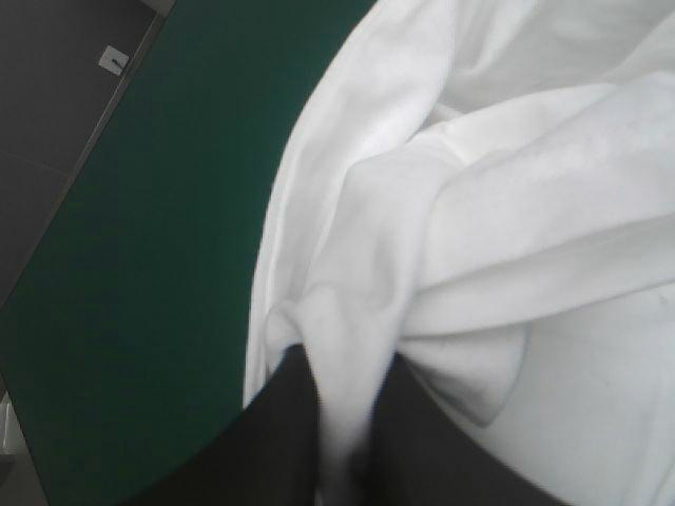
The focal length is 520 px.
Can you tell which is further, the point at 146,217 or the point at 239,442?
the point at 146,217

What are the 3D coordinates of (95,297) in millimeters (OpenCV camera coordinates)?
(-235, 67, 511)

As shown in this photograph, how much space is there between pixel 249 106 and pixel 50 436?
35.5cm

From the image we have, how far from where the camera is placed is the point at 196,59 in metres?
0.533

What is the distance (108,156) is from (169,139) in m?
0.104

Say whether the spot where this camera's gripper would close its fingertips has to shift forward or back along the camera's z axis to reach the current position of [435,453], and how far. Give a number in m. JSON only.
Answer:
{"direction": "back", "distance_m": 0.051}

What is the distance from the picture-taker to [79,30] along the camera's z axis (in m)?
1.622

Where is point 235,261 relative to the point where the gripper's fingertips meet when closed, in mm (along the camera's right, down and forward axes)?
(-81, -6, 289)

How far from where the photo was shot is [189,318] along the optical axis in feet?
1.383

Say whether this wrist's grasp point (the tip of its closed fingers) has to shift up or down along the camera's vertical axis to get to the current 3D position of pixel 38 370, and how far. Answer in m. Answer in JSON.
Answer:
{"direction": "down", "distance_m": 0.111}

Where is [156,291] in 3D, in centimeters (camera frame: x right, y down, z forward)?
(-15.7, 5.5, 45.7)

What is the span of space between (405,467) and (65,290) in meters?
0.561

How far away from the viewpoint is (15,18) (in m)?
1.510

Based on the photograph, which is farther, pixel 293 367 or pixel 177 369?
pixel 177 369

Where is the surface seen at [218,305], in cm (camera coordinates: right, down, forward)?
(-9.2, 6.0, 40.7)

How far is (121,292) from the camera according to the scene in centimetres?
48.7

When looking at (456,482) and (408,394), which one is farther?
(408,394)

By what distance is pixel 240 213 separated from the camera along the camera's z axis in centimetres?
42.4

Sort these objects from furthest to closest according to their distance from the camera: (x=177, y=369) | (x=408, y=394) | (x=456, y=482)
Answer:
1. (x=177, y=369)
2. (x=408, y=394)
3. (x=456, y=482)

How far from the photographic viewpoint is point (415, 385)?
9.2 centimetres

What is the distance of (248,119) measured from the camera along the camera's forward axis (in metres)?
0.455

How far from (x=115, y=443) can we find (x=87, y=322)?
13.0 cm

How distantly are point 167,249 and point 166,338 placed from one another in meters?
0.082

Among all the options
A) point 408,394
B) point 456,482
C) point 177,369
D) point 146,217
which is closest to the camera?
point 456,482

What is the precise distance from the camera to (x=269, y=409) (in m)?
0.083

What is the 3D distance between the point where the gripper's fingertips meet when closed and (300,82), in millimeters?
345

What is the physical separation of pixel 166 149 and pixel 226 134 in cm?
8.4
